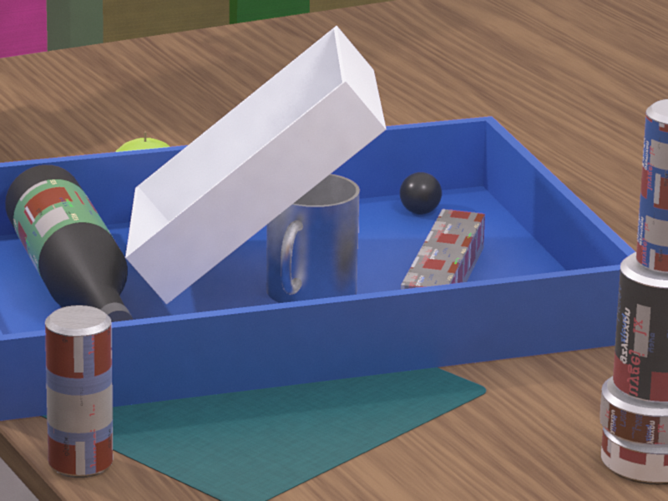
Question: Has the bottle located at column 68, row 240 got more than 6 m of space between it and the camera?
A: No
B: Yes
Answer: A

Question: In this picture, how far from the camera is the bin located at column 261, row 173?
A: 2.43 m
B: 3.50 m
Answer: A

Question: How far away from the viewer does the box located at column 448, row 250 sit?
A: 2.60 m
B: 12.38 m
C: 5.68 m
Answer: A

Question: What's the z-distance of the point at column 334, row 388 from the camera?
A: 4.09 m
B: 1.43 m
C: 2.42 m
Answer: C

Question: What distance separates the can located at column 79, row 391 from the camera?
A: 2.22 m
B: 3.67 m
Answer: A

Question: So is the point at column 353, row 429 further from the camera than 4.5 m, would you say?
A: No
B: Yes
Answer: A

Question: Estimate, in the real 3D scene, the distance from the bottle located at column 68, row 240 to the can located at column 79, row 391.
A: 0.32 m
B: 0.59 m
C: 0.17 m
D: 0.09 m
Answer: A

